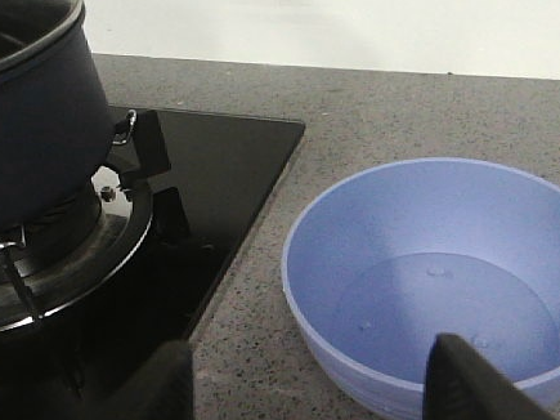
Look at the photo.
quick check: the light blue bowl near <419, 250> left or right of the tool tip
Right
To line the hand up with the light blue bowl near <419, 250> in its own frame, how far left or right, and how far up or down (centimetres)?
Right by 6.1cm, down by 7.6cm
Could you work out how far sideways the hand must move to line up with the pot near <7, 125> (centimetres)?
Left by 14.7cm
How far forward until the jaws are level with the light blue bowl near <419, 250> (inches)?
9.0in
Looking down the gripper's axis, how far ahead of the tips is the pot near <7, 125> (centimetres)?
20.5cm
